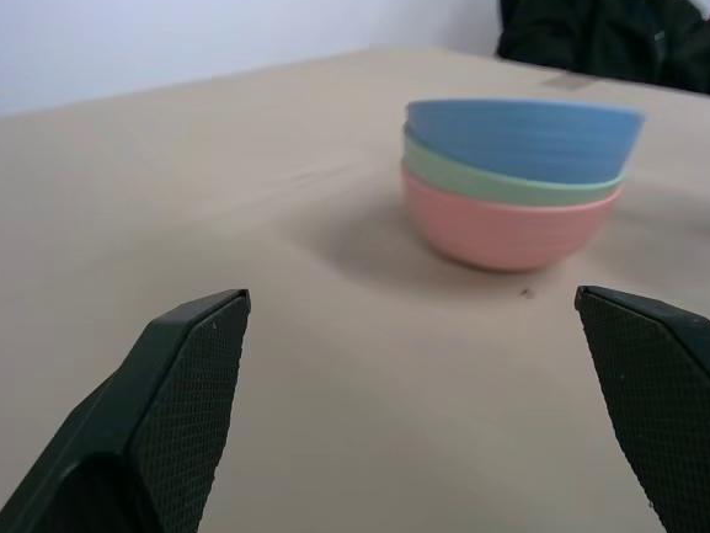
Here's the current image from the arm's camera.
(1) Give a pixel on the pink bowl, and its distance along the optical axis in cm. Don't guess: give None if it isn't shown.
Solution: (507, 225), 25.3 cm
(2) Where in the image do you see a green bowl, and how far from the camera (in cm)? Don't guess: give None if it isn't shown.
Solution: (502, 181), 24.3 cm
